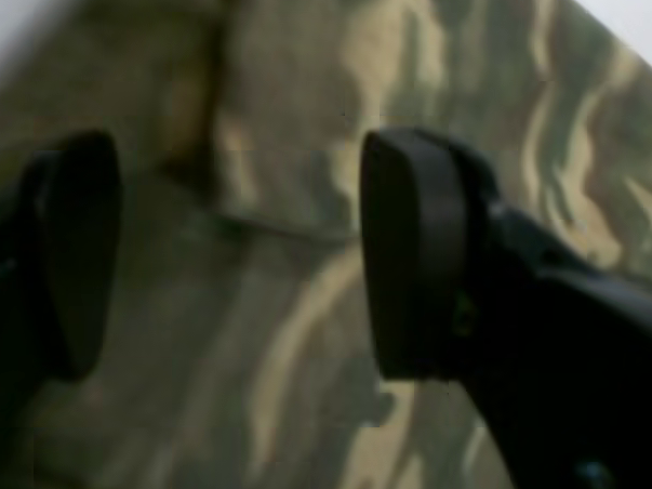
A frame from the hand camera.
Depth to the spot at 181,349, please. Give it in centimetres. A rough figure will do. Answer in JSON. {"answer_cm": 14}
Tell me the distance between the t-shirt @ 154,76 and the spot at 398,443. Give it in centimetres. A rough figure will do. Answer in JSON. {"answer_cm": 12}
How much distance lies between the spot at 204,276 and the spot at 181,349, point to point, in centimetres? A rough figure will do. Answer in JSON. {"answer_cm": 2}
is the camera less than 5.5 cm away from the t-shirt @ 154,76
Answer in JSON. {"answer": false}
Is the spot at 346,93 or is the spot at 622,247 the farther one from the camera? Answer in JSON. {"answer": "spot at 622,247"}
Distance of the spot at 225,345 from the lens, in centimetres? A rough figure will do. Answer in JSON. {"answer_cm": 14}
